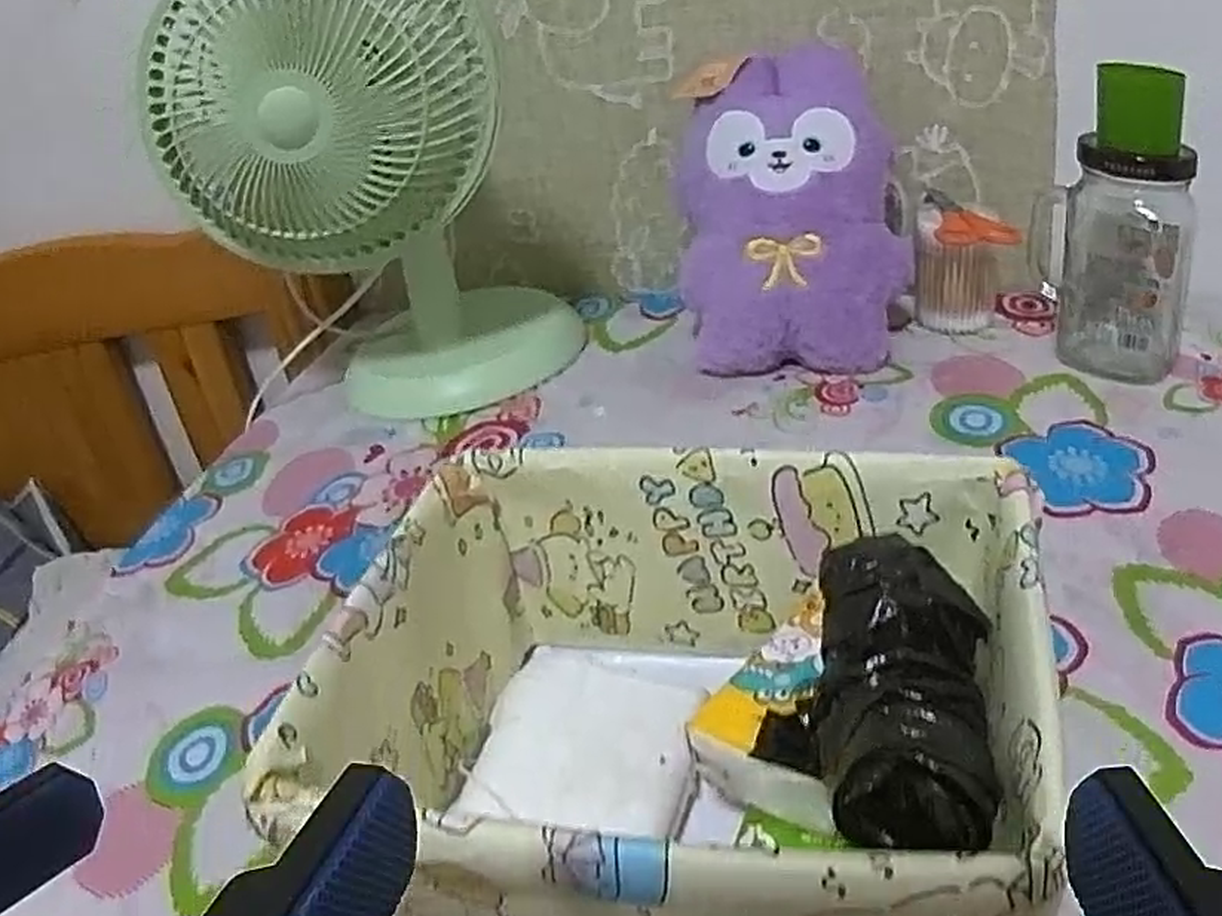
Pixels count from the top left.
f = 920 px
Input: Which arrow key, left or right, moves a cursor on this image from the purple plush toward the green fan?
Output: left
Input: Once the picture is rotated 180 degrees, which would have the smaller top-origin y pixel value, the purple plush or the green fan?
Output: the purple plush
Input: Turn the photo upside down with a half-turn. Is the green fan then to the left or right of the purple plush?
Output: right
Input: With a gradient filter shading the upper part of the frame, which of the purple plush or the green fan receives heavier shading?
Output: the green fan
